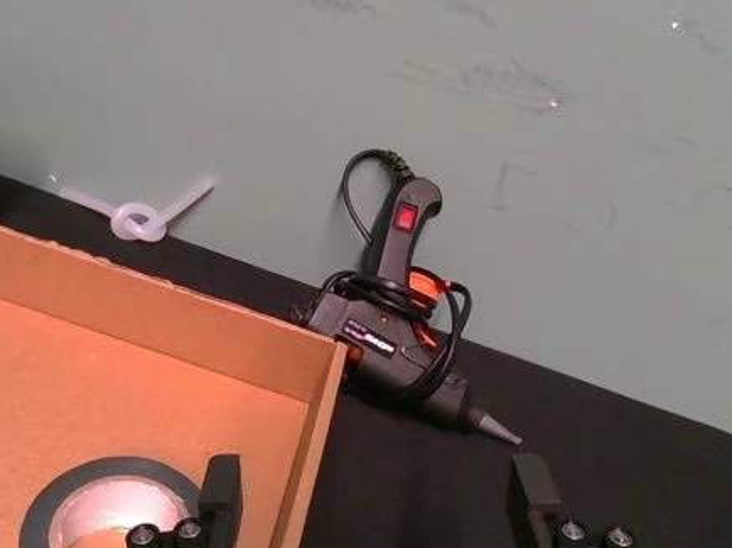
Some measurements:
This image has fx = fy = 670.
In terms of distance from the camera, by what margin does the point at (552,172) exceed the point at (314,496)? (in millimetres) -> 72 mm
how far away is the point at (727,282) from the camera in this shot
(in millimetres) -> 357 mm
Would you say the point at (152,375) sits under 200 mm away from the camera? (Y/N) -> N
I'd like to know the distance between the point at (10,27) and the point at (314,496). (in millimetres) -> 304 mm
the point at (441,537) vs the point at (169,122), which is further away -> The point at (169,122)
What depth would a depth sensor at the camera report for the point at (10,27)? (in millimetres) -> 365 mm
